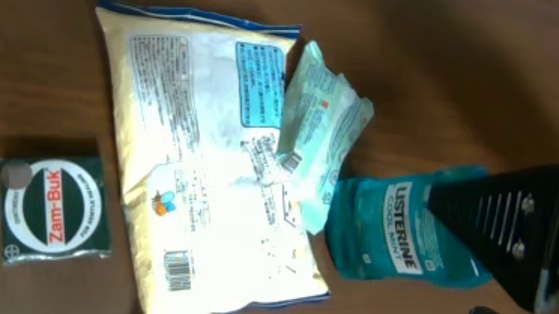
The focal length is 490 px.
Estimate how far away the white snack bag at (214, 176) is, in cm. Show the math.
Actual size ≈ 19.4 cm
Edge pixels: (196, 11), (230, 311)
Apparent size = √((230 - 196)² + (311 - 11)²) = 302 px
Depth = focal length × actual size / apparent size = 490 × 19.4 / 302 = 31.5 cm
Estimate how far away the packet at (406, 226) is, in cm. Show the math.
Actual size ≈ 6.3 cm
Edge pixels: (405, 178), (409, 277)
Apparent size = √((409 - 405)² + (277 - 178)²) = 99 px
Depth = focal length × actual size / apparent size = 490 × 6.3 / 99 = 31.2 cm
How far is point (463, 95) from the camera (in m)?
0.46
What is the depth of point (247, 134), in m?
0.29
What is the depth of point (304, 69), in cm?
37.0
